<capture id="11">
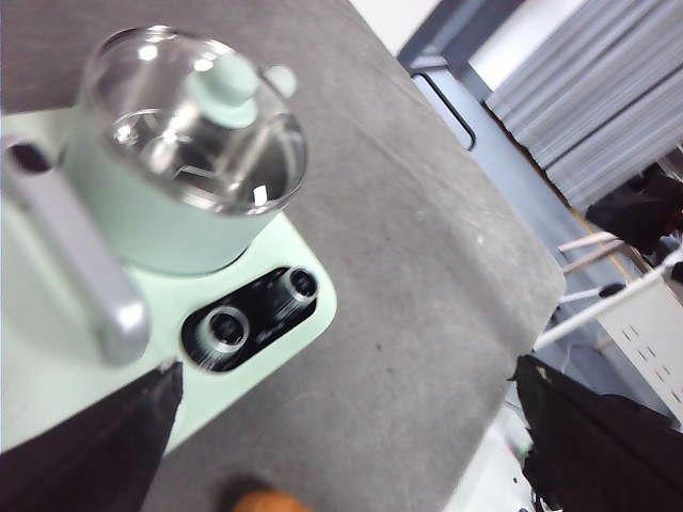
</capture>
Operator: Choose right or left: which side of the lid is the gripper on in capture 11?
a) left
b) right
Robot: b) right
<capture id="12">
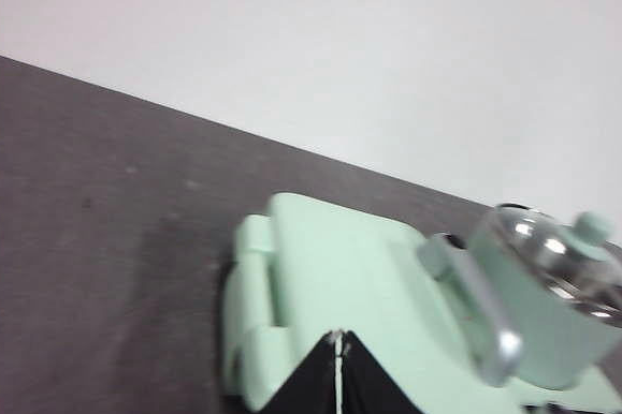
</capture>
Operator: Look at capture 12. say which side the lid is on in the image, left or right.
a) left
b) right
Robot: b) right
